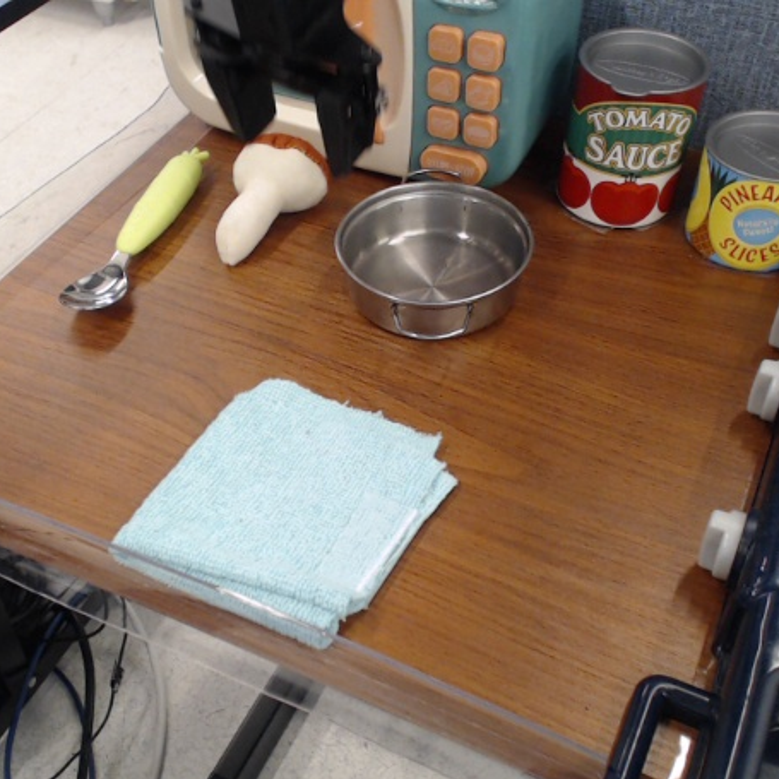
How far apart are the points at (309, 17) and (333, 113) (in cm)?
4.1
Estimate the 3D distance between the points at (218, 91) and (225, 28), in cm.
3.5
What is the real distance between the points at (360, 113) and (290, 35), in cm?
4.5
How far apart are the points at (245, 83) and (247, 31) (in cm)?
5.2
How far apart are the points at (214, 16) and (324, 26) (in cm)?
5.2
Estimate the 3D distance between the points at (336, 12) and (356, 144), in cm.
6.0
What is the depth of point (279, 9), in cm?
42.5
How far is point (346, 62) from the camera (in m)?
0.44
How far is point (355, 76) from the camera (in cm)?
44.7
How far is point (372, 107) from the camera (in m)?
0.45
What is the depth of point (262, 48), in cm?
44.8
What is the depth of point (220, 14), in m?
0.46
